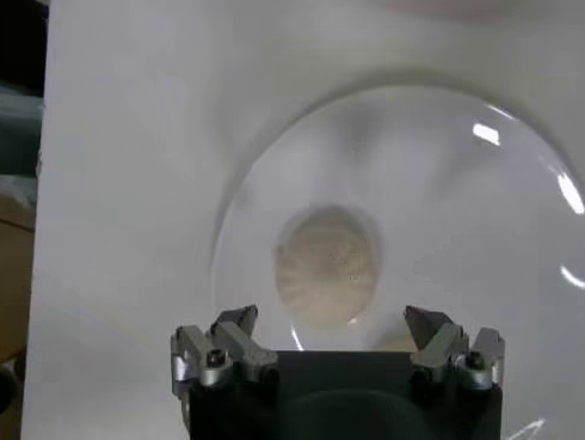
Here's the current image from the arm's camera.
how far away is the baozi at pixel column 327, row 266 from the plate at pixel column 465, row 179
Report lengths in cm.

13.5 centimetres or so.

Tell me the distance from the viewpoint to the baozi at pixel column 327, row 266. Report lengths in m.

It's 0.322 metres away.

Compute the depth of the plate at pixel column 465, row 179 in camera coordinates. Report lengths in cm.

About 32.4 centimetres.

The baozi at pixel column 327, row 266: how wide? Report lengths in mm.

About 83 millimetres across.

